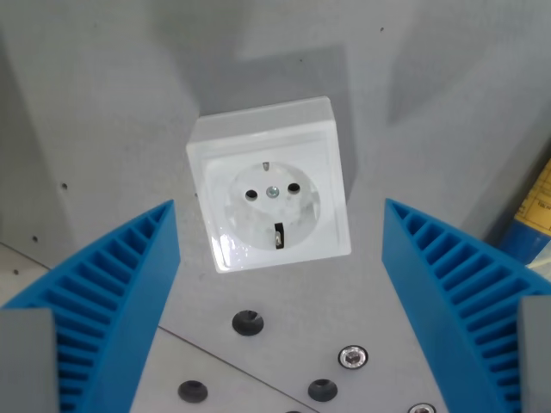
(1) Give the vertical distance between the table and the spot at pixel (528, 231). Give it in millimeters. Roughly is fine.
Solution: 20 millimeters
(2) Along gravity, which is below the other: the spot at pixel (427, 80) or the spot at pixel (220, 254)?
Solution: the spot at pixel (427, 80)
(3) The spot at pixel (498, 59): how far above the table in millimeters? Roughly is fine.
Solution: 0 millimeters
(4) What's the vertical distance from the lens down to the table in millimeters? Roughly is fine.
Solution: 247 millimeters
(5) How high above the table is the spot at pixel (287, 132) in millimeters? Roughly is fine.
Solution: 42 millimeters
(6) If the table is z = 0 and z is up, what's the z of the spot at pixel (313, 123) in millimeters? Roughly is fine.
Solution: 41 millimeters
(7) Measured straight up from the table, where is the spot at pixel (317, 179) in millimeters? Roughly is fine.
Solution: 47 millimeters
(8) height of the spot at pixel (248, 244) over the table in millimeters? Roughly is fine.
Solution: 47 millimeters
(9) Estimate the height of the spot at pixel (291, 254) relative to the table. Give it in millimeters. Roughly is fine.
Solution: 48 millimeters
